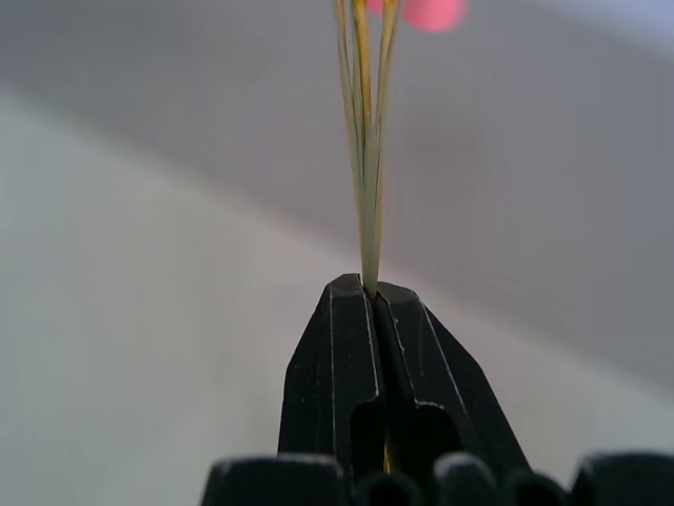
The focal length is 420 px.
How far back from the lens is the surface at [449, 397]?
2.4 in
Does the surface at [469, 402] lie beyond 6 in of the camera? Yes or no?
No
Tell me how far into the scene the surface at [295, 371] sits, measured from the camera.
2.6 in
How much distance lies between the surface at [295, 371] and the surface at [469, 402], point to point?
1.1 in
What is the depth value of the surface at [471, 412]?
2.4 in
